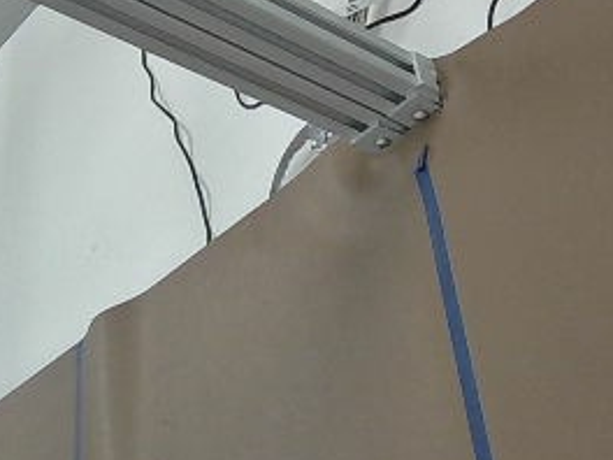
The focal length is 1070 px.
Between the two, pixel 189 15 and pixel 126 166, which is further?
pixel 126 166

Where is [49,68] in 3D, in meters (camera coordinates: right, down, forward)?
(-0.344, -0.216, 1.418)

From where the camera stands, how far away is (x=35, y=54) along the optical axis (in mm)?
1468

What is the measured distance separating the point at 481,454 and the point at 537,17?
0.241 meters

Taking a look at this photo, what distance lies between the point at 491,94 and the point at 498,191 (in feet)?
0.201

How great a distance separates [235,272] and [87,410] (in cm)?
19.9

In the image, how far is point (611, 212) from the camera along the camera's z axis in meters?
0.533

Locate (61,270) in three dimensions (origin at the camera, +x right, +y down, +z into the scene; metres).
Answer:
(-0.278, 0.046, 1.221)

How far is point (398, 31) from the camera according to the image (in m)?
0.869

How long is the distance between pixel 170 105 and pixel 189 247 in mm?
185

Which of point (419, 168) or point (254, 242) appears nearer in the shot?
point (419, 168)

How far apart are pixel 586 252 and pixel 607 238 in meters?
0.013

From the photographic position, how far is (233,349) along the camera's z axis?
2.438ft

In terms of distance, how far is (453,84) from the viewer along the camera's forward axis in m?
0.637

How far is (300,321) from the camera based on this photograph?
2.281 feet

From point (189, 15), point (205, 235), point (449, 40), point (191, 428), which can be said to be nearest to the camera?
point (189, 15)

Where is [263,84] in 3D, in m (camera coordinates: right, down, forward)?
(-0.024, -0.082, 0.602)

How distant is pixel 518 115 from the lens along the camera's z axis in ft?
1.951

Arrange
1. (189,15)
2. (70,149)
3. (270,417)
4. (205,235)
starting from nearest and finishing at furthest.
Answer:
(189,15) < (270,417) < (205,235) < (70,149)

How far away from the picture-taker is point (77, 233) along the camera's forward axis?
3.992ft

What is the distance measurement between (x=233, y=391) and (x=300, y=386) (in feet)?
0.227

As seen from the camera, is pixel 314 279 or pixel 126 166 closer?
pixel 314 279

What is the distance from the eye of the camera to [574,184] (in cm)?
55.5
